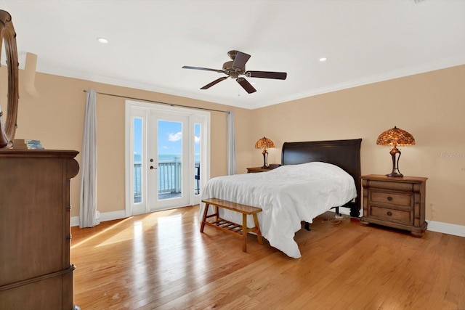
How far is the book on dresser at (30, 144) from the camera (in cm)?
127.1
